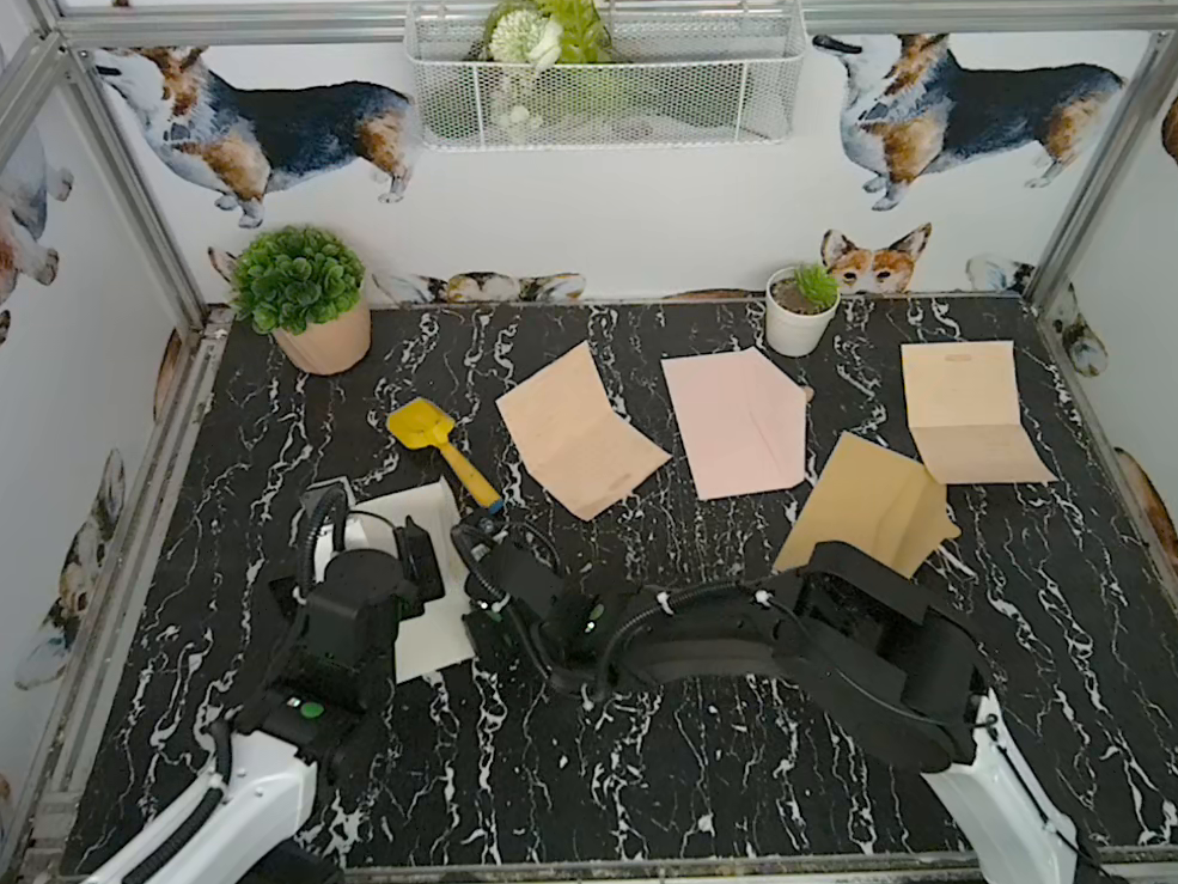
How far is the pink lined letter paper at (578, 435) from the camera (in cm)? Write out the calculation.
Edge pixels: (532, 374), (625, 496)
Real size ~ 18.1 cm
Apparent size = sqrt((625 - 532)**2 + (496 - 374)**2) = 153 px
Focal length ~ 890 px
Distance from the camera = focal length * real size / apparent size = 890 * 18.1 / 153 = 105.3 cm
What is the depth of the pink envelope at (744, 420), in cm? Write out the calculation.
Edge pixels: (679, 433), (808, 406)
Real size ~ 16.2 cm
Apparent size = sqrt((808 - 679)**2 + (433 - 406)**2) = 132 px
Distance from the camera = focal length * real size / apparent size = 890 * 16.2 / 132 = 109.2 cm
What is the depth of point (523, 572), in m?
0.74
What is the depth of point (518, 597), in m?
0.73
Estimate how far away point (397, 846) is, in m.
0.81
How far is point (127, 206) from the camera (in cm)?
108.8
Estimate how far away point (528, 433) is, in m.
1.04
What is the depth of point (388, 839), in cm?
80.9
